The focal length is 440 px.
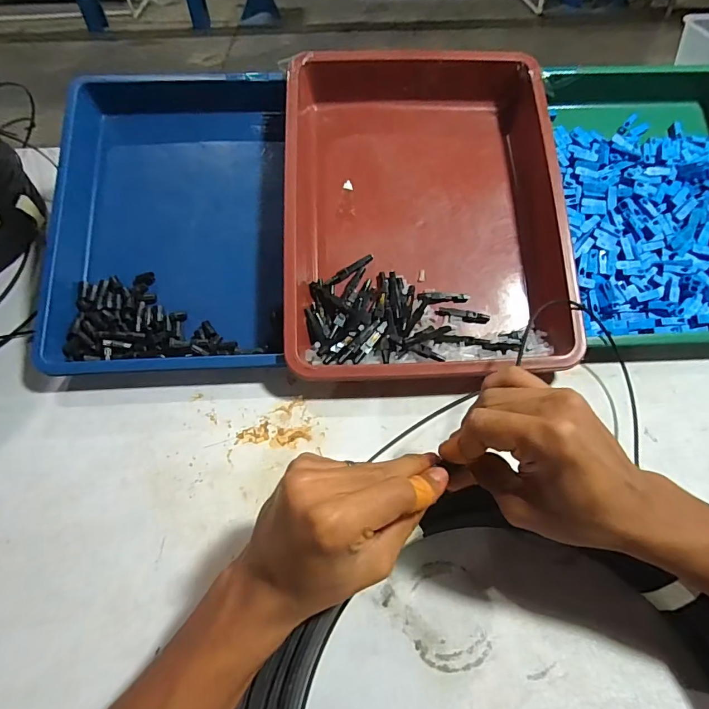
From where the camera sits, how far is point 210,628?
232 millimetres

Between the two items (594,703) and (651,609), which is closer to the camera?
(594,703)

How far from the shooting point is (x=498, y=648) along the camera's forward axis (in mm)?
276

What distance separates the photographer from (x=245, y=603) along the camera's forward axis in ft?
0.758

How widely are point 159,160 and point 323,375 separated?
0.306 metres

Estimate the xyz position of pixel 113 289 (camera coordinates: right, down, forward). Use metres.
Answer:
(-0.238, -0.065, 0.445)

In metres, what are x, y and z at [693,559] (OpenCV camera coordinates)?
(0.179, 0.108, 0.220)

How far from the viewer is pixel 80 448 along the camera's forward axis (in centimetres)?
38.0

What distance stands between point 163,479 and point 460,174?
0.420 metres

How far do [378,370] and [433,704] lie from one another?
0.241 meters

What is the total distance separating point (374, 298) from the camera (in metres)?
0.437

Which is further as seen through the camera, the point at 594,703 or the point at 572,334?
the point at 572,334

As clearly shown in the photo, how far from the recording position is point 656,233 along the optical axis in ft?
1.459

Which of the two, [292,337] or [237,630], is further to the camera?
[292,337]

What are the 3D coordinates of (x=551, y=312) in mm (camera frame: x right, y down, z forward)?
(190, -41, 412)

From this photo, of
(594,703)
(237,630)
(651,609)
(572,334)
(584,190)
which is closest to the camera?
(237,630)

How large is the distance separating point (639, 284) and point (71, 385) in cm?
56.0

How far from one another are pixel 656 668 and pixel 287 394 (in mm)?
331

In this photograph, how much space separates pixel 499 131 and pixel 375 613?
1.629 ft

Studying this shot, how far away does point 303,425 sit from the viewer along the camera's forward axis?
0.386 metres

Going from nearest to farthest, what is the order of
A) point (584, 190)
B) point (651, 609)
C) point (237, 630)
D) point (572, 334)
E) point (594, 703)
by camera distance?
point (237, 630), point (594, 703), point (651, 609), point (572, 334), point (584, 190)

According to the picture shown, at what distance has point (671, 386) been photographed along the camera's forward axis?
394mm

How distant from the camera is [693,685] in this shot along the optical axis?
26.4 centimetres
